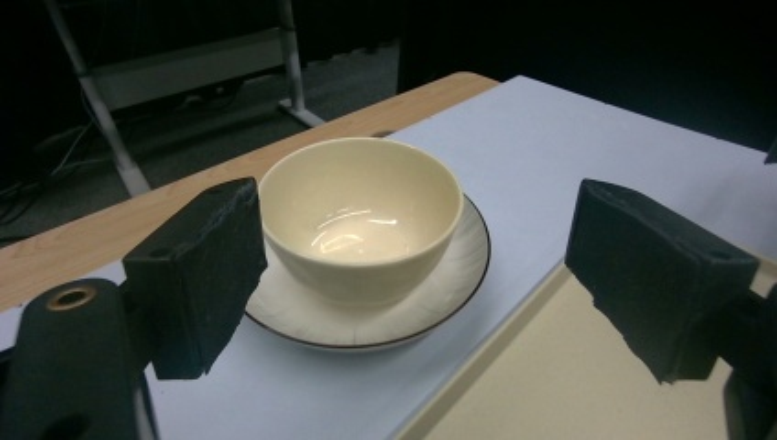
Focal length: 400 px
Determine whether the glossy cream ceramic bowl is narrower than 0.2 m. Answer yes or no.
Yes
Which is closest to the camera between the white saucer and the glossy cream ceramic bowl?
The white saucer
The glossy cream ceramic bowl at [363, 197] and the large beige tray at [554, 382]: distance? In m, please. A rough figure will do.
0.17 m
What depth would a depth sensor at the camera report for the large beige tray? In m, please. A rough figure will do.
0.22 m
